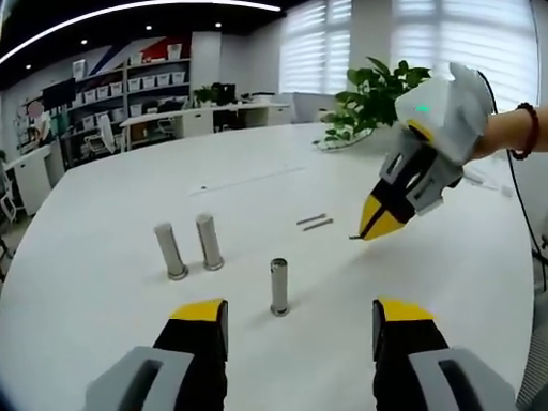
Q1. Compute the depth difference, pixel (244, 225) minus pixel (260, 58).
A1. -4.18 metres

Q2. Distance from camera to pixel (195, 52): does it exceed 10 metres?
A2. no

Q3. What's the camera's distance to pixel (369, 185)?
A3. 0.47 metres

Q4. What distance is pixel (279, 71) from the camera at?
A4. 4.07 metres

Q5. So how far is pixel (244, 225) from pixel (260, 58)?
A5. 5.44 metres

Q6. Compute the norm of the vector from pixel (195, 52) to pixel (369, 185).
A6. 5.64 metres

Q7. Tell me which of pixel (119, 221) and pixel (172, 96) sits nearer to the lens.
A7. pixel (119, 221)

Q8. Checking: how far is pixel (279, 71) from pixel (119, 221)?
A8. 4.66 metres

